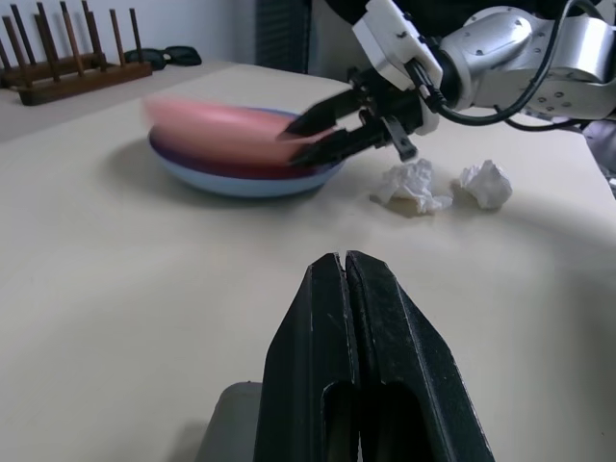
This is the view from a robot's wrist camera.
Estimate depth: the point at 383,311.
6.9 centimetres
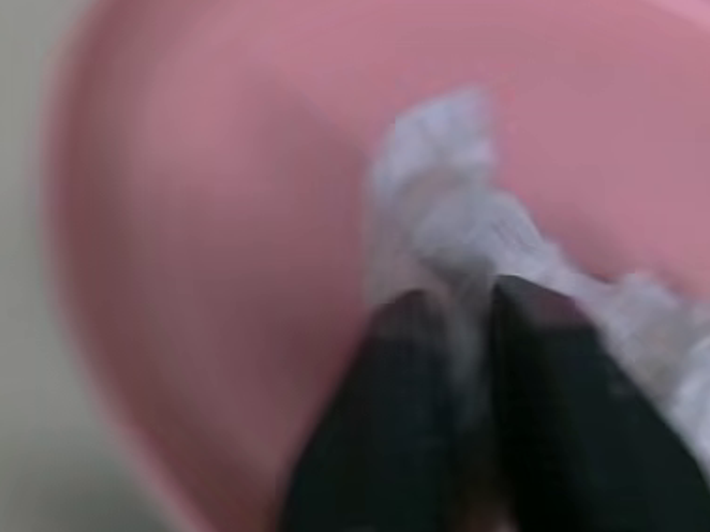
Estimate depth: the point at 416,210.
11.4 centimetres
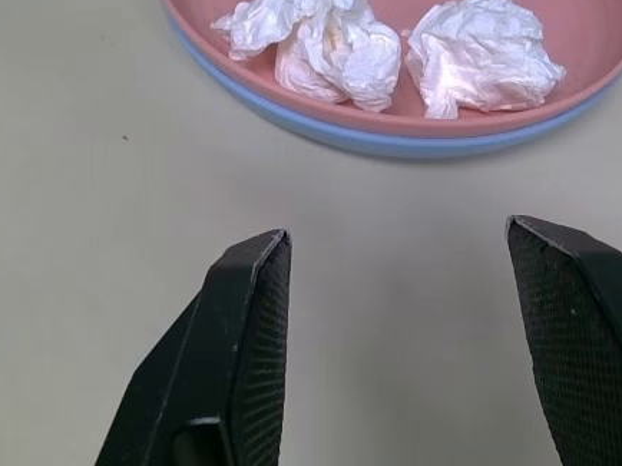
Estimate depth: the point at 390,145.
18.6 centimetres
